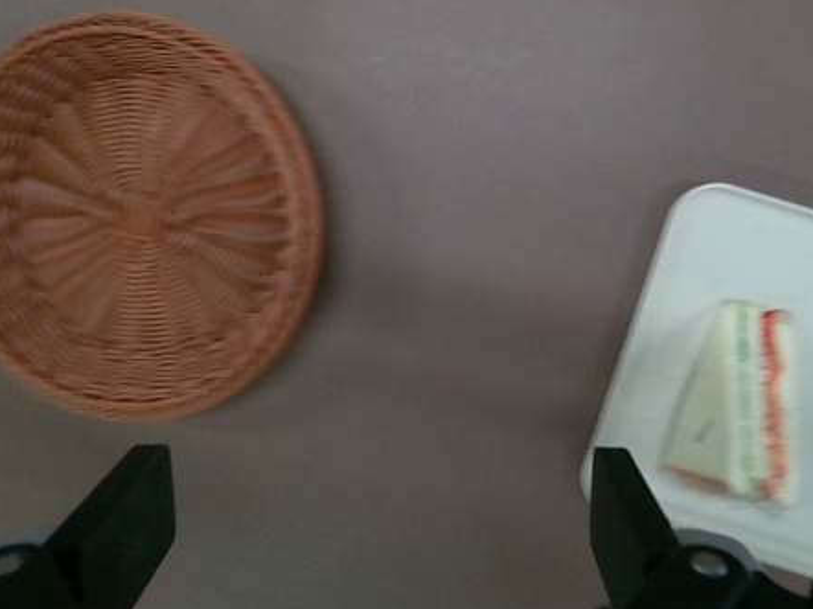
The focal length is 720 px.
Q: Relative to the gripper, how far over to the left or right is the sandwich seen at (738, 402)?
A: Right 23.2 cm.
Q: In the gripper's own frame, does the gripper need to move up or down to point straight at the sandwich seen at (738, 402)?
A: Down.
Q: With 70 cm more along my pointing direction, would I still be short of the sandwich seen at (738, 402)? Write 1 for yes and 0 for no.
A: 0
